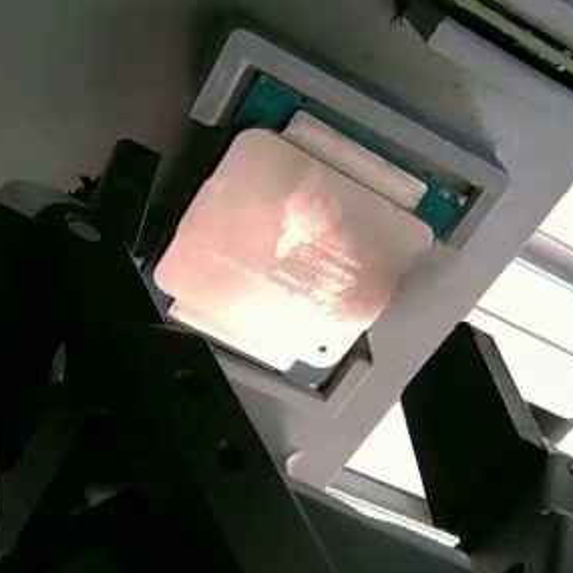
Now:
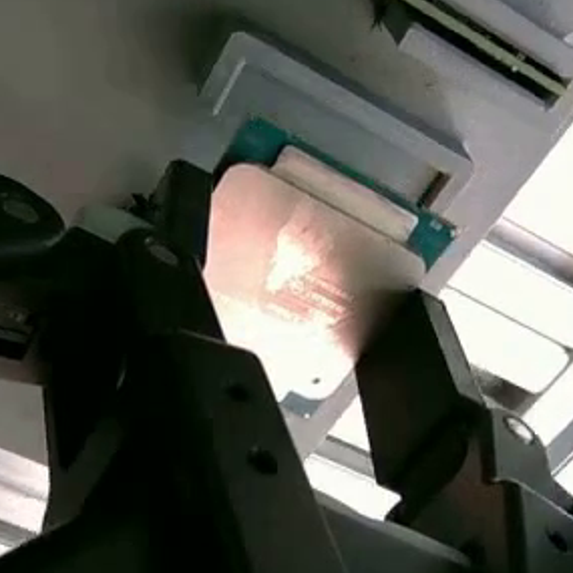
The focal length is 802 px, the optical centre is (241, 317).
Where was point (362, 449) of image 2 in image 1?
[380, 479]
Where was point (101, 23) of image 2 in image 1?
[84, 20]
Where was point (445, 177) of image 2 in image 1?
[476, 191]
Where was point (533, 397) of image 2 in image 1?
[569, 423]
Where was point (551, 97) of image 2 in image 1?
out of view
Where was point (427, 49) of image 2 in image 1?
[458, 46]
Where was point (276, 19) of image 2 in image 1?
[283, 12]
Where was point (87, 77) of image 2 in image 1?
[69, 81]
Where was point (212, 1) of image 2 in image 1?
out of view
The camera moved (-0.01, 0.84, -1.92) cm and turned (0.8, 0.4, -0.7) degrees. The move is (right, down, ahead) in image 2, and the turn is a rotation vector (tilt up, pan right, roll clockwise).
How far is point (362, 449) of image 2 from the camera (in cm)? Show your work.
In image 1: (380, 479)
Lens distortion: small
With the camera's turn undone = (380, 479) rotated by (-0.8, -0.4, 0.7) degrees = (373, 492)
Shift in y = 492 - 449 = 43 px
Pixels from centre = 492 - 317 = 175 px
Depth = (focal length × move down - pixels from centre × move ahead) / shift = (802 × 0.84 - 175 × (-1.92)) / 43 = (673.68 - (-336)) / 43 = 1009.68 / 43 = 23.5 cm
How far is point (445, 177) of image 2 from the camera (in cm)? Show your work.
In image 1: (476, 191)
Lens distortion: small
With the camera's turn undone = (476, 191) rotated by (-0.8, -0.4, 0.7) degrees = (471, 206)
Shift in y = 206 - 177 = 29 px
Pixels from centre = 206 - 317 = -111 px
Depth = (focal length × move down - pixels from centre × move ahead) / shift = (802 × 0.84 - (-111) × (-1.92)) / 29 = (673.68 - 213.12) / 29 = 460.56 / 29 = 15.9 cm
